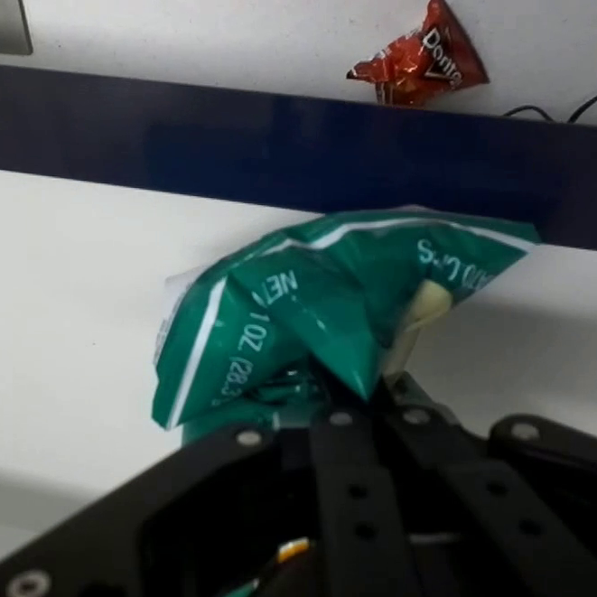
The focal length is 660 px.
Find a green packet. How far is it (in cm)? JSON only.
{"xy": [301, 301], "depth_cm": 13.6}
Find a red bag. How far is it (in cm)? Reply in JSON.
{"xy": [425, 66], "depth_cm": 76.8}
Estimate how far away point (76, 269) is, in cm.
25.1
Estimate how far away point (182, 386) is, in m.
0.149
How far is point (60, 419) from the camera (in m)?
0.331
